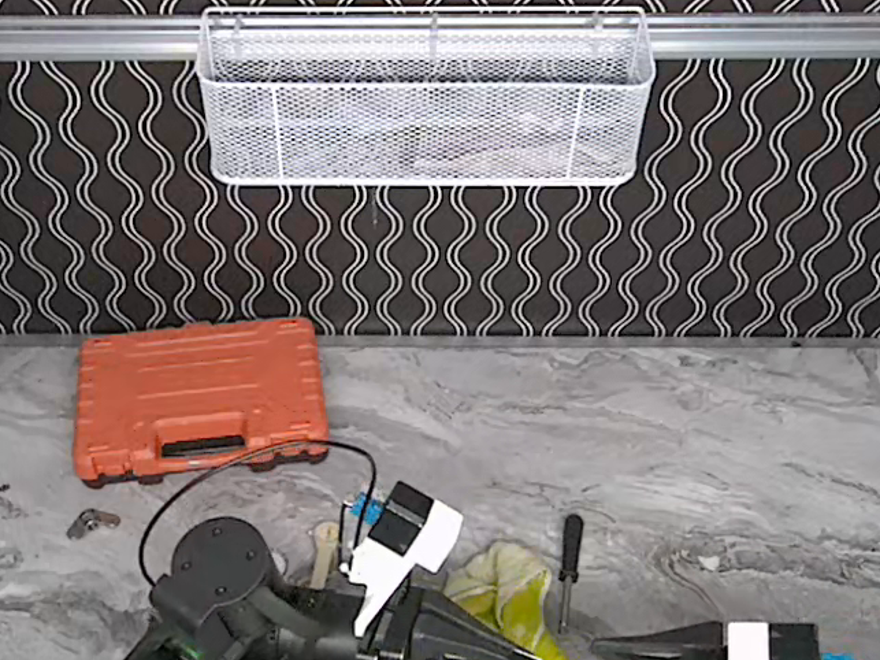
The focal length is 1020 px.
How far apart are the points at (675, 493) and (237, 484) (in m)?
0.473
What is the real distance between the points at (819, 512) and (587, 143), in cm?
47.3
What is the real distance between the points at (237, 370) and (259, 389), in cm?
4.6
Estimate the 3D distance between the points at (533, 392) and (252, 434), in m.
0.337
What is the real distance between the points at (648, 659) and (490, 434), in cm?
52.6
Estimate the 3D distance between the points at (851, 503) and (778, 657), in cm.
62.8
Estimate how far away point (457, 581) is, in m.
1.014
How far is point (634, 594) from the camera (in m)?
1.023
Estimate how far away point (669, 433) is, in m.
1.154
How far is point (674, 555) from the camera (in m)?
1.048
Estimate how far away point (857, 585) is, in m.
1.029
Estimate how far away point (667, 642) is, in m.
0.623
